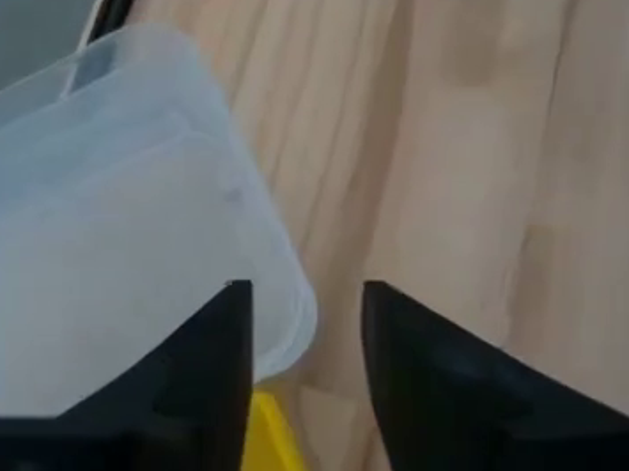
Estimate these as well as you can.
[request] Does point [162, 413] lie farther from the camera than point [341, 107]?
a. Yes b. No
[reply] b. No
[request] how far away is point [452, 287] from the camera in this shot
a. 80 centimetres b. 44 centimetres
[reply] b. 44 centimetres
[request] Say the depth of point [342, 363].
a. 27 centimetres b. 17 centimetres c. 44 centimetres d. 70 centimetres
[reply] c. 44 centimetres
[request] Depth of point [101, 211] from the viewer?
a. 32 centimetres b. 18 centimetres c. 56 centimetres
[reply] a. 32 centimetres
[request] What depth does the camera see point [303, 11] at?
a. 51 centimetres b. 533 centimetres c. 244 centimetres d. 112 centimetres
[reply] a. 51 centimetres
